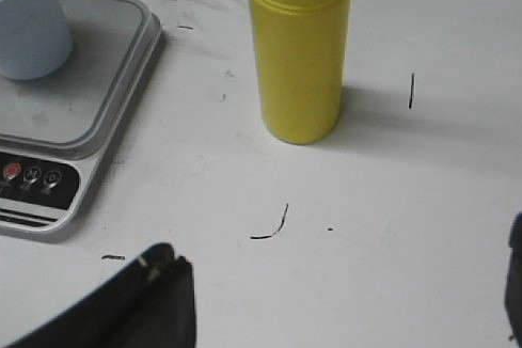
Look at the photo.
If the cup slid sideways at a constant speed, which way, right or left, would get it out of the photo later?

right

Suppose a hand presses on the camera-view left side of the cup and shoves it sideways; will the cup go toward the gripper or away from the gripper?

toward the gripper

